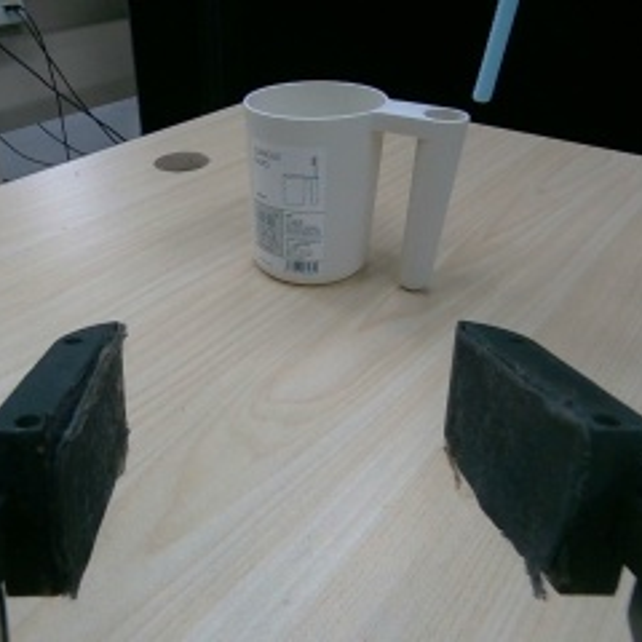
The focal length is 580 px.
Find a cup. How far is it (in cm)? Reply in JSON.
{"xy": [316, 121], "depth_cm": 27.6}
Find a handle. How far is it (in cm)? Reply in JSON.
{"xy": [434, 124], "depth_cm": 26.8}
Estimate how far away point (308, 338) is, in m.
0.30
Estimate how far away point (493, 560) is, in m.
0.19
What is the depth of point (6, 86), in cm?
151.4
